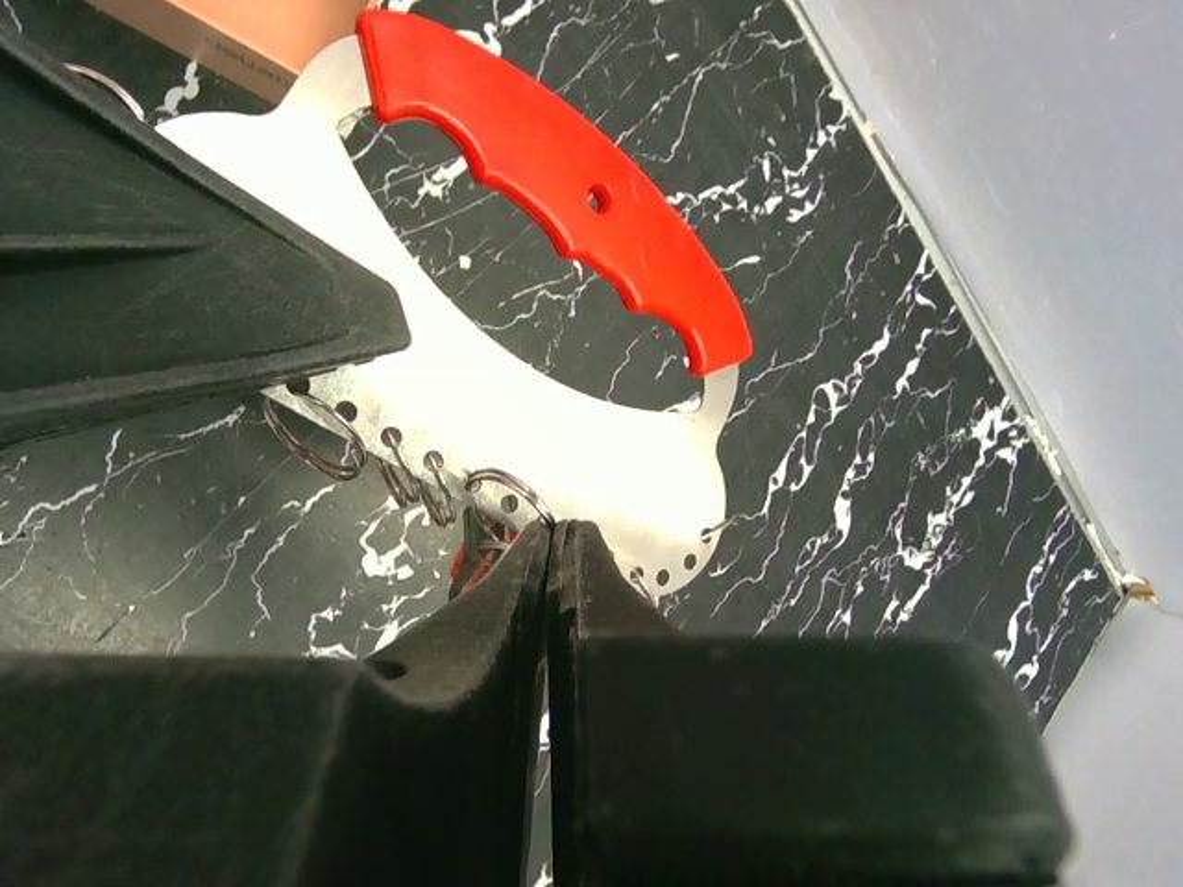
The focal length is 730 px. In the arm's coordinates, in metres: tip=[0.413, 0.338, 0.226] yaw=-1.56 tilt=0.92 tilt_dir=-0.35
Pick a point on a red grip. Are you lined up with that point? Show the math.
Red grip: at (527, 143)
Spot straight below the gripper: (375, 468)
Offset right in the image ≈ -0.003 m
Offset up in the image ≈ 0.081 m
Image right, in the arm's axes = (cos(yaw), sin(yaw)) = (cos(-1.56), sin(-1.56)) = (0.011, -1.000)
Image up, in the arm's axes = (-sin(yaw), cos(yaw)) = (1.000, 0.011)
Move = offset right · image right + offset up · image up = -0.003 · (0.011, -1.000) + 0.081 · (1.000, 0.011) = (0.081, 0.004) m
New position = tip + move = (0.413, 0.338) + (0.081, 0.004) = (0.494, 0.342) m
Distance to move = √(0.081² + 0.004²) = 0.081 m
Lined up (within 0.02 m)? 0.081 ≥ 0.02, so no
